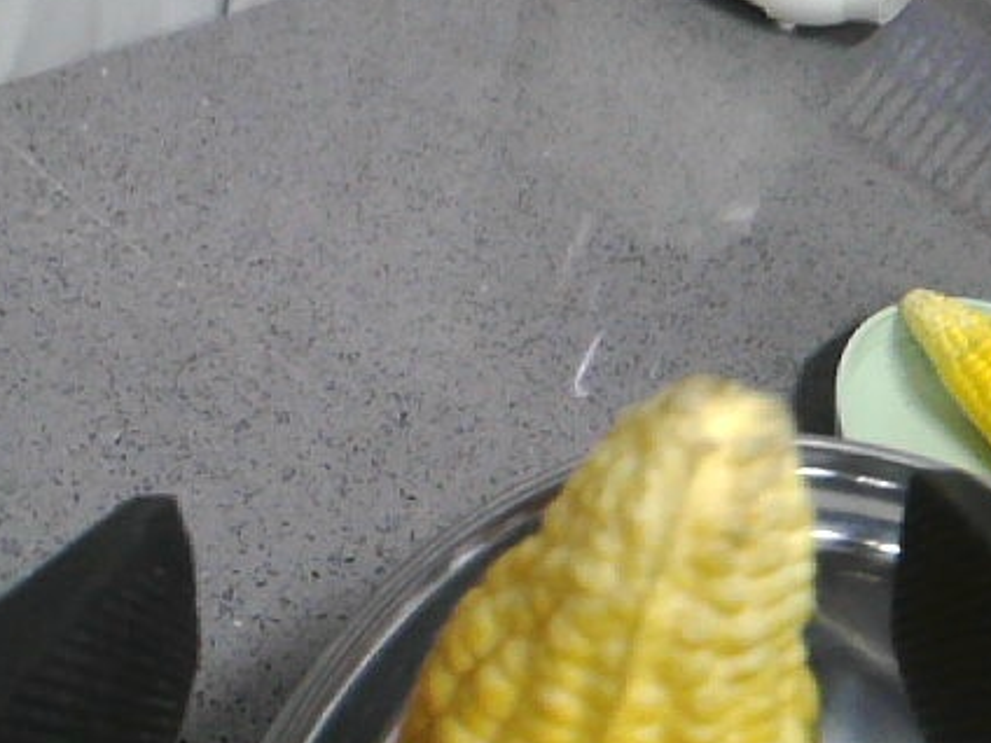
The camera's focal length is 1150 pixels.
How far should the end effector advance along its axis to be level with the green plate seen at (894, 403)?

30.9 cm

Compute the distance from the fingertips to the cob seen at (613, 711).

2.5 cm

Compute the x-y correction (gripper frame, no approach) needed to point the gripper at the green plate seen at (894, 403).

Right by 14.8 cm, then down by 14.3 cm

